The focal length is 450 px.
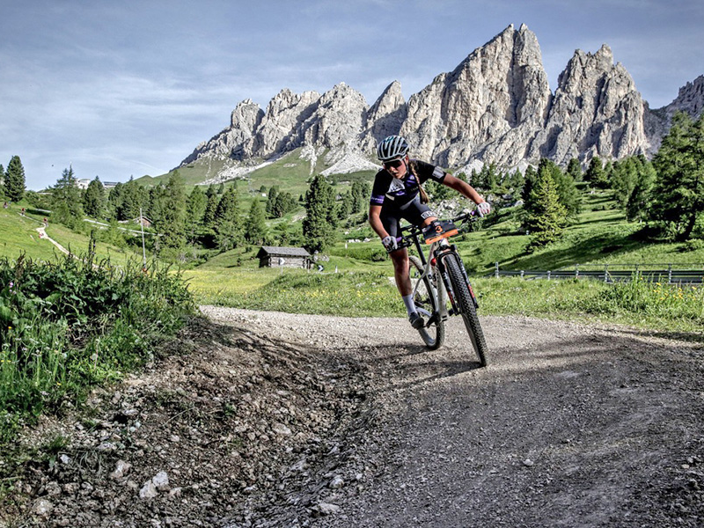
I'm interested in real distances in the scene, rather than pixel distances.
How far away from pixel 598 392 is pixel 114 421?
18.8 feet

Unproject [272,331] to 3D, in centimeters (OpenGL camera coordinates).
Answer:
(-178, -150, -1007)

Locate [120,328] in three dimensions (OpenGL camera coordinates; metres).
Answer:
(-3.18, -0.89, -6.16)

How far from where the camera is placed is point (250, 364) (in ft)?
23.2

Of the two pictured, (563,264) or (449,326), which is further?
(563,264)

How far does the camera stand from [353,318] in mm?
14478

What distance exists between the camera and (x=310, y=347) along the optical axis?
9534 millimetres

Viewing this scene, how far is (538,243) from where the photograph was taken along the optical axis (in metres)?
73.2

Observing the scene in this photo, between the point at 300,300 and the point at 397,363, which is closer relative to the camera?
the point at 397,363

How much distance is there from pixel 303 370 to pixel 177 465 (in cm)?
347

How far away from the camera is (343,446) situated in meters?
5.29

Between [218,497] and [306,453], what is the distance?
1230 mm

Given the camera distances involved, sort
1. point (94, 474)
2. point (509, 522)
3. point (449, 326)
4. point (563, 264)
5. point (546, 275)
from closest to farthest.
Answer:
point (509, 522) → point (94, 474) → point (449, 326) → point (546, 275) → point (563, 264)

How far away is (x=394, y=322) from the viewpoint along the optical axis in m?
13.2

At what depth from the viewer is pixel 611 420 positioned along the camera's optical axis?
4.81m

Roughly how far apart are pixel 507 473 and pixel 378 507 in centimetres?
118

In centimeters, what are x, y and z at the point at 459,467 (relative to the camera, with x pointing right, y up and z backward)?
(103, -195, -435)

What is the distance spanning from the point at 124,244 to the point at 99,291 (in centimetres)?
1526

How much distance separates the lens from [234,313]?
494 inches

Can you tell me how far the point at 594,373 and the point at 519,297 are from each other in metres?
12.3

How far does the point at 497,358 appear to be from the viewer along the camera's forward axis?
26.2 ft

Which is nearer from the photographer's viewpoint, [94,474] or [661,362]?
[94,474]

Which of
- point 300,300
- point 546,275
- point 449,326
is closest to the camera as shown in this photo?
point 449,326
